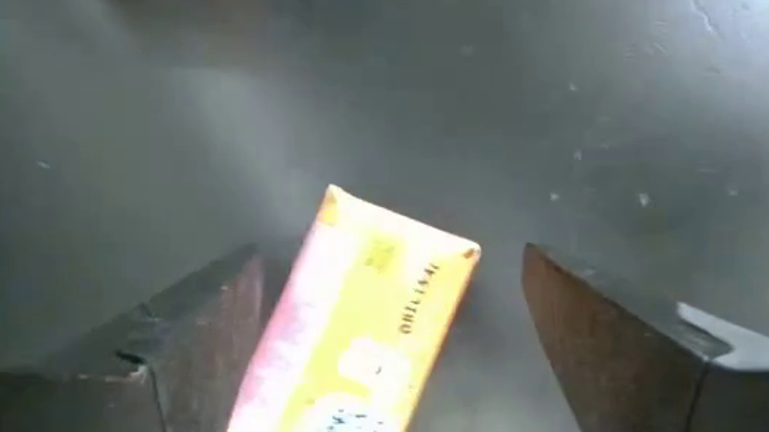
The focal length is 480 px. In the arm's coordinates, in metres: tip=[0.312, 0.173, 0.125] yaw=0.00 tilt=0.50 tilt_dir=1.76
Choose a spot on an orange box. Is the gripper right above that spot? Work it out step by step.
Orange box: at (343, 359)
Spot straight below the gripper: (405, 267)
Offset right in the picture ≈ -0.014 m
Offset up in the picture ≈ -0.021 m
Picture right, in the arm's axes = (cos(yaw), sin(yaw)) = (cos(0.00), sin(0.00)) = (1.000, 0.000)
Picture up, in the arm's axes = (-sin(yaw), cos(yaw)) = (0.000, 1.000)
Move = offset right × picture right + offset up × picture up = -0.014 × (1.000, 0.000) + (-0.021) × (0.000, 1.000) = (-0.014, -0.021) m
Goal = tip + move = (0.312, 0.173) + (-0.014, -0.021) = (0.298, 0.152) m
Length of the move = √((-0.014)² + (-0.021)²) = 0.025 m
Lined up (within 0.02 m)? 0.025 ≥ 0.02, so no
